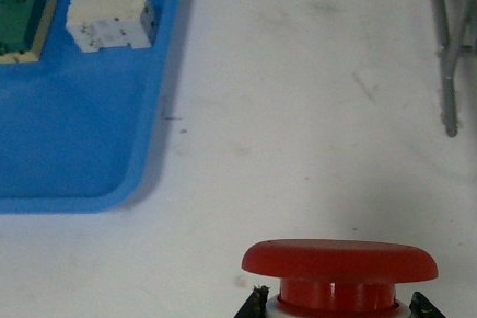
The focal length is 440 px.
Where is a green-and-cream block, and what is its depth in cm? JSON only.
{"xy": [18, 10], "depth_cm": 46.5}
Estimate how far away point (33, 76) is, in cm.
45.9
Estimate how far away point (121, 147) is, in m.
0.411
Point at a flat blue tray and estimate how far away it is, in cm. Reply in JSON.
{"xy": [62, 139], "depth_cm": 42.2}
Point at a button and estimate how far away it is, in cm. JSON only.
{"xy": [339, 286], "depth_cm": 8.2}
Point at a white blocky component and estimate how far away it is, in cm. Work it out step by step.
Pixel: (111, 16)
Edges: (67, 17), (152, 11)
Size in pixels = sqrt((152 - 67)^2 + (17 - 11)^2) = 85 px
Physical size: about 8.6 cm
Depth = focal length * physical size / size in pixels = 440 * 8.6 / 85 = 44.5 cm
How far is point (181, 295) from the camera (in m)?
0.340
